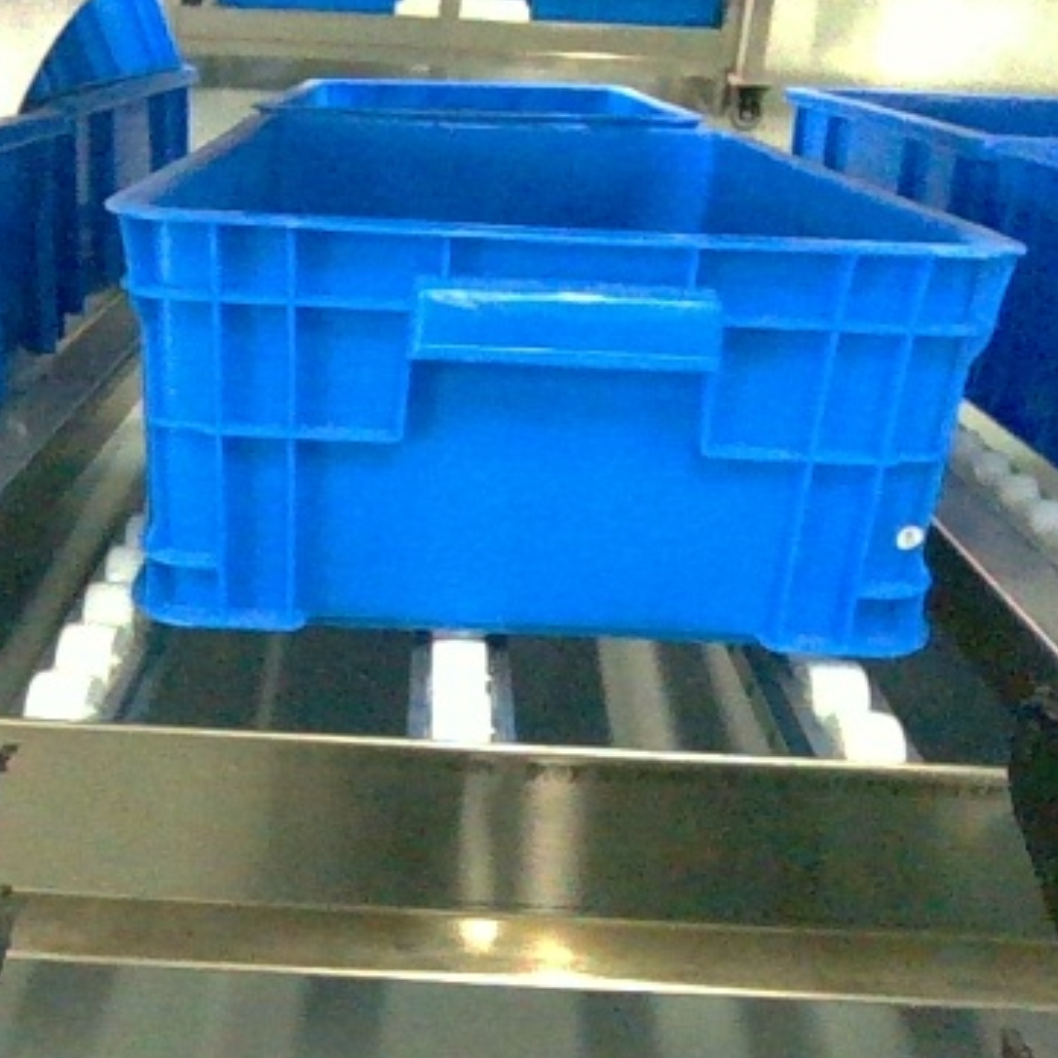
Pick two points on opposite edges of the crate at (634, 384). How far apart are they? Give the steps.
True size ≈ 28.8 cm
Endpoints: (146, 362), (960, 399)
Apparent size = √((960 - 146)² + (399 - 362)²) = 815 px
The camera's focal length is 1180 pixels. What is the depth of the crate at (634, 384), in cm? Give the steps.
Distance from the camera = focal length · true size / apparent size = 1180 · 28.8 / 815 = 41.7 cm
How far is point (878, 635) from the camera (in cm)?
44.7
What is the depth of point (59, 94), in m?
0.80
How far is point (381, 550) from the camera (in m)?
0.44
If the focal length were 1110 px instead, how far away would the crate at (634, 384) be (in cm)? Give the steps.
Distance from the camera = focal length · true size / apparent size = 1110 · 28.8 / 815 = 39.2 cm
